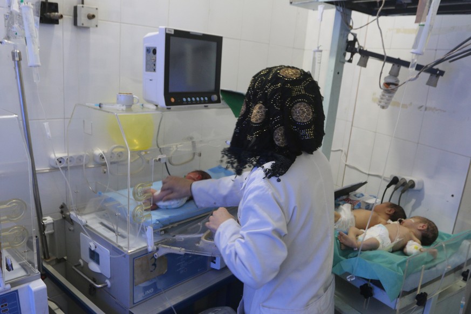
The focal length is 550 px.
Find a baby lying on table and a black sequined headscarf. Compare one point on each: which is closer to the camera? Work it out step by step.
Baby lying on table: at (393, 236), depth ≈ 234.9 cm
Black sequined headscarf: at (277, 121), depth ≈ 168.0 cm
Depths: 168.0 < 234.9
Answer: black sequined headscarf
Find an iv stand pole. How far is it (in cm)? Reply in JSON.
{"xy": [27, 136], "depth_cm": 198.9}
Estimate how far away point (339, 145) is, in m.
3.112
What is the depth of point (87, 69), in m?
2.231
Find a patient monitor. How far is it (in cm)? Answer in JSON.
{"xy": [181, 67], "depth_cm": 211.5}
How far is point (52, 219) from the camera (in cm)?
222.6
